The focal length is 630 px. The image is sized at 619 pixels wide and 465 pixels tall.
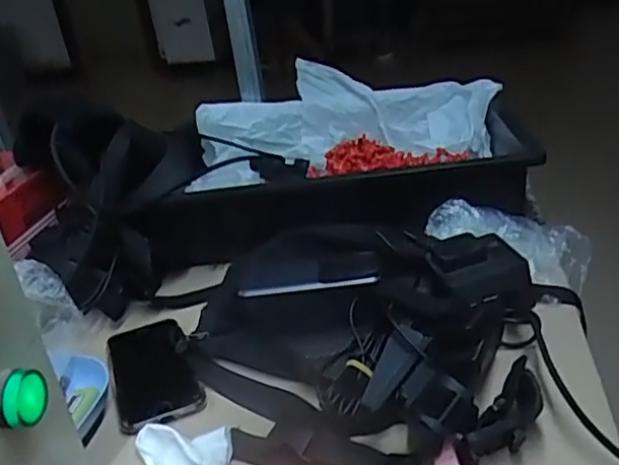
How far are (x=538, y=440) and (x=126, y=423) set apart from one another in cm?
30.3

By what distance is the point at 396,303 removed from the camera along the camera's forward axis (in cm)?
49.8

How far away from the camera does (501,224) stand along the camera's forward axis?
62.0 centimetres

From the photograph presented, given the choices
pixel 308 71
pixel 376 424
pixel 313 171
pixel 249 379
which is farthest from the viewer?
pixel 308 71

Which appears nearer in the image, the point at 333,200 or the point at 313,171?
the point at 333,200

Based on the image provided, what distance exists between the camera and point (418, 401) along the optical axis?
1.392ft

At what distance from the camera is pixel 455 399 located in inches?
16.07

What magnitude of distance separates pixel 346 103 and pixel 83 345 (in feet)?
1.703

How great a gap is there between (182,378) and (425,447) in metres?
0.216

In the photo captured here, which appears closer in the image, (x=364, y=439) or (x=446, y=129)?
(x=364, y=439)

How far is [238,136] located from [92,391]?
0.522 meters

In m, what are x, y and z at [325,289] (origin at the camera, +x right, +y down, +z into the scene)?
(0.014, 0.050, 0.553)

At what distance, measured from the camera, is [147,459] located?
454 mm

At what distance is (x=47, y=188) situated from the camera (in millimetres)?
752

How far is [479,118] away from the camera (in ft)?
2.605

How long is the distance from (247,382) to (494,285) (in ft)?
0.714

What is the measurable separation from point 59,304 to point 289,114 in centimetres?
48.1

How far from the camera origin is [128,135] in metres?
0.682

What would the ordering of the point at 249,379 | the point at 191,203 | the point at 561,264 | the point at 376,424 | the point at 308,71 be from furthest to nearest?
the point at 308,71, the point at 191,203, the point at 561,264, the point at 249,379, the point at 376,424

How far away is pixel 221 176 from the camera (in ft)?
3.045

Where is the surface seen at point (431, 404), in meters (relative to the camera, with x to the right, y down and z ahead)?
(0.080, 0.113, 0.416)

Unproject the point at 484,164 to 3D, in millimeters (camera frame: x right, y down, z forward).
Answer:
(170, -66, 617)

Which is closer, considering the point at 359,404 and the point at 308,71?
the point at 359,404
